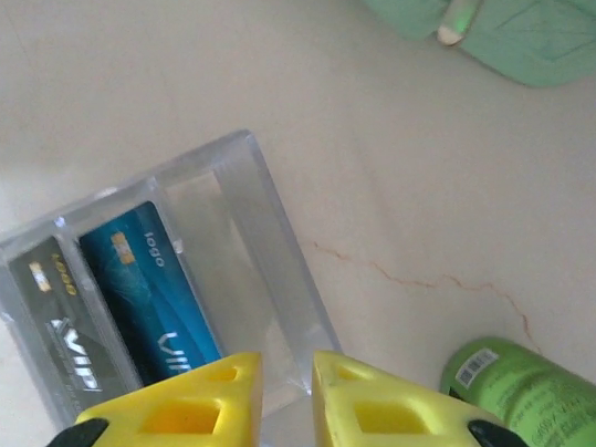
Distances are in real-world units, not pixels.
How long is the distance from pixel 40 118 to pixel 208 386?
0.158 meters

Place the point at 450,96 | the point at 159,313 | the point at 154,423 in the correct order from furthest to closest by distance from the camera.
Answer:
1. the point at 450,96
2. the point at 159,313
3. the point at 154,423

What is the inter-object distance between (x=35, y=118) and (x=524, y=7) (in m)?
0.192

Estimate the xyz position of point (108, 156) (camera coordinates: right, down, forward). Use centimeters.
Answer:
(-8.1, -2.9, 18.2)

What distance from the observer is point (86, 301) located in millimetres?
141

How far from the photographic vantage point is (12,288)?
168mm

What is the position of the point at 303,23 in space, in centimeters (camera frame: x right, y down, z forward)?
(0.2, -8.8, 18.9)

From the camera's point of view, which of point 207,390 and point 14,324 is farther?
point 14,324

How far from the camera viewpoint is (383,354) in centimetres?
20.2

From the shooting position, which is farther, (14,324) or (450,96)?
(450,96)

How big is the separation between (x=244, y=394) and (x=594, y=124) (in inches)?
8.49

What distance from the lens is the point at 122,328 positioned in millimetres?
156

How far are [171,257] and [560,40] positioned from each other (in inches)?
6.18

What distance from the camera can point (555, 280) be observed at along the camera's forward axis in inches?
8.29

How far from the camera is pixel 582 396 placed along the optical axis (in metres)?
0.147

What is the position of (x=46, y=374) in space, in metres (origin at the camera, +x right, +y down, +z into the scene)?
(-0.104, 0.063, 0.176)

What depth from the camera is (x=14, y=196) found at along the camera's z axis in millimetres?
179

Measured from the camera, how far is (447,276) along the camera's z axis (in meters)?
0.204

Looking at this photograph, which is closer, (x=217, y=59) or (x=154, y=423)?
(x=154, y=423)

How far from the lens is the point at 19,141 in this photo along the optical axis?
6.99 inches

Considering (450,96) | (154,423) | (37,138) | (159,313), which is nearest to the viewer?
(154,423)

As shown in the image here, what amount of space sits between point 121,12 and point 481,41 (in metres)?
0.151
